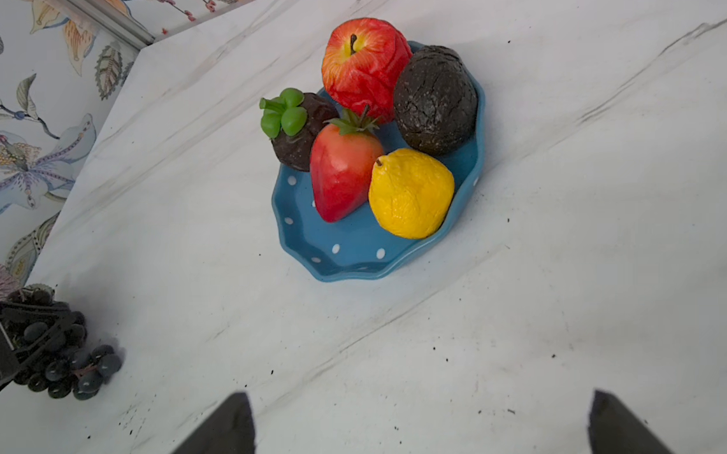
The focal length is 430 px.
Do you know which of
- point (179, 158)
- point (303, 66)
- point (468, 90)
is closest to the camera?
point (468, 90)

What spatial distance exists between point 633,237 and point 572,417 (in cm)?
9.7

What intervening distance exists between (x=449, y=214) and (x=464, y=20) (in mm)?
188

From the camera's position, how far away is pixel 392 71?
30.9 cm

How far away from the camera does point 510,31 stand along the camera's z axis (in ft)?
1.070

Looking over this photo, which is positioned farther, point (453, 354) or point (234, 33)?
point (234, 33)

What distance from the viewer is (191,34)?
26.93 inches

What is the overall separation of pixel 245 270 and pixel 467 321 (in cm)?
22.3

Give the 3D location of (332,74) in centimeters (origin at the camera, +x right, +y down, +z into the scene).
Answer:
(-2.2, -10.7, 31.6)

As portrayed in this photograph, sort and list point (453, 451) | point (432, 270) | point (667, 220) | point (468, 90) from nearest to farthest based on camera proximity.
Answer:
1. point (667, 220)
2. point (453, 451)
3. point (468, 90)
4. point (432, 270)

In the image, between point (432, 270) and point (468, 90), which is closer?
point (468, 90)

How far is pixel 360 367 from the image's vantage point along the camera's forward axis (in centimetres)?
30.6

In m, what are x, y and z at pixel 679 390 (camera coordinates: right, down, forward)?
(0.152, 0.073, 0.195)

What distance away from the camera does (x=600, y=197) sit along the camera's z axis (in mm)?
243

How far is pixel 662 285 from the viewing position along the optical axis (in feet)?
0.691

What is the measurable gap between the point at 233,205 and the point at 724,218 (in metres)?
0.411

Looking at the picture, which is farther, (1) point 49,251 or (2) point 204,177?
(1) point 49,251

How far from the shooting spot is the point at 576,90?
27.4 centimetres

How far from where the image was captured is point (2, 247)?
700 millimetres

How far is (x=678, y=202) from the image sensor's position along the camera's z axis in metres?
0.217

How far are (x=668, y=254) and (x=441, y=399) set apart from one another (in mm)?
151

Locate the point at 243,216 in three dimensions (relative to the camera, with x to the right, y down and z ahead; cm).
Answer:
(-11.5, -1.3, 44.4)

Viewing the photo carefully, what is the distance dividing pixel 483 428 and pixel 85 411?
0.411 meters
